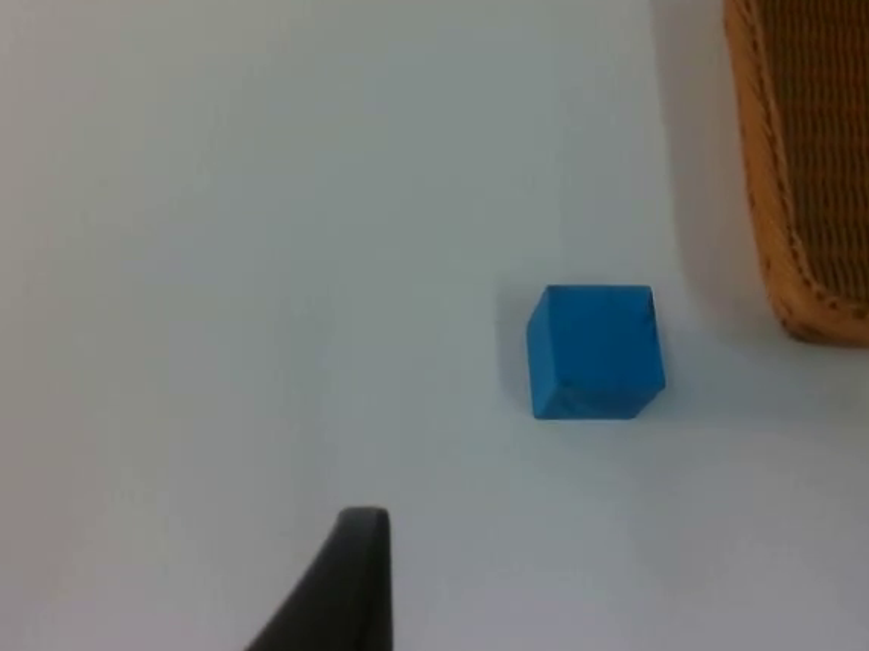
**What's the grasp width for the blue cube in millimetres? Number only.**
63

